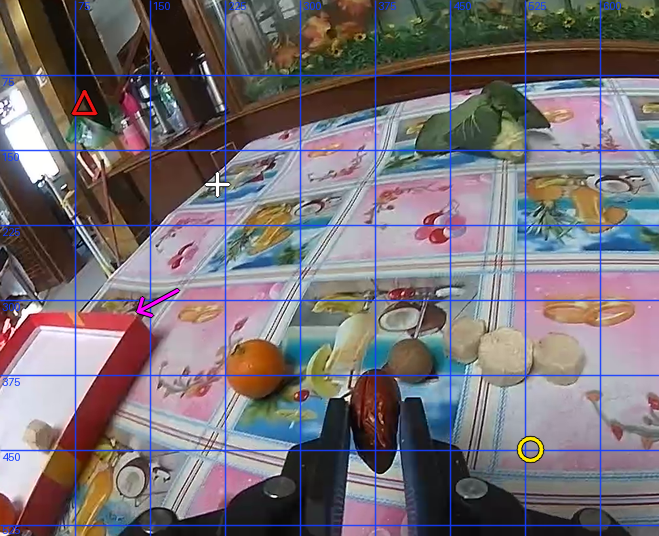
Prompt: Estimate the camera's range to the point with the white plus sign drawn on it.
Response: 59.3 centimetres

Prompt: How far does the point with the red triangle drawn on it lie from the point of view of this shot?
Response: 178.7 centimetres

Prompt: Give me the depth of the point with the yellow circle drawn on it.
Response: 14.5 centimetres

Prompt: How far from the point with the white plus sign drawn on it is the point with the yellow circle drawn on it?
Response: 55.6 centimetres

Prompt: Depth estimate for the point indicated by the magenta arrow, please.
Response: 38.4 centimetres

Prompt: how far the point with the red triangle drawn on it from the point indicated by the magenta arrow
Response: 206.2 centimetres

